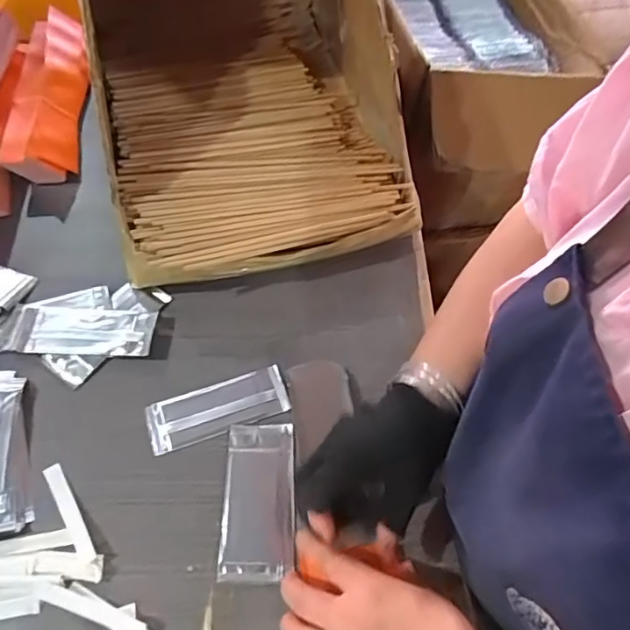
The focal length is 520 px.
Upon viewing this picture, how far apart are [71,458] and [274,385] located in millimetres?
185

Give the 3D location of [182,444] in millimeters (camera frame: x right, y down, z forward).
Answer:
(-115, 113, 455)

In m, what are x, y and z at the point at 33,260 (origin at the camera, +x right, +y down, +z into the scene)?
(-0.295, -0.058, 0.548)

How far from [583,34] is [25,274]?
2.755ft

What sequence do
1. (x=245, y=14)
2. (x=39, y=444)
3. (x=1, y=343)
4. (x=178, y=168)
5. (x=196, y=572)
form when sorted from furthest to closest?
(x=245, y=14) > (x=178, y=168) > (x=1, y=343) > (x=39, y=444) > (x=196, y=572)

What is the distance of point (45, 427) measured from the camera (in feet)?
1.513

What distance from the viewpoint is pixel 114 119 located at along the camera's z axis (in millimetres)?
618

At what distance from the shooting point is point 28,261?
546mm

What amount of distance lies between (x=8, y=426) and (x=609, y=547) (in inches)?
17.62

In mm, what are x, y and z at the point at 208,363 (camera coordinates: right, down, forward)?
(-102, 46, 497)

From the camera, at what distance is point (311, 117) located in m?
0.619

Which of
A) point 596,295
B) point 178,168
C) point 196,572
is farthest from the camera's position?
point 178,168

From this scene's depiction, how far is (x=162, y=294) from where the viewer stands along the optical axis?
0.530 meters

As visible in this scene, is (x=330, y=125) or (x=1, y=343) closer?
(x=1, y=343)

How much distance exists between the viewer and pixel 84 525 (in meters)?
0.415

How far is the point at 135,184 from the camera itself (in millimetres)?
533

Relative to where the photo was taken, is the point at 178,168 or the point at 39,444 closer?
the point at 39,444

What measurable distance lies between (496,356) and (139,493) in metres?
0.307

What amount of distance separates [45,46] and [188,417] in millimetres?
535

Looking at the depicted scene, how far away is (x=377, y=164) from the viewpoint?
0.583 m

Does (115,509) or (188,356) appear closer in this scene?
(115,509)

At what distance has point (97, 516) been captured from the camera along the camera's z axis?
421 mm

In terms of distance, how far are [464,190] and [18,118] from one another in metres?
0.657
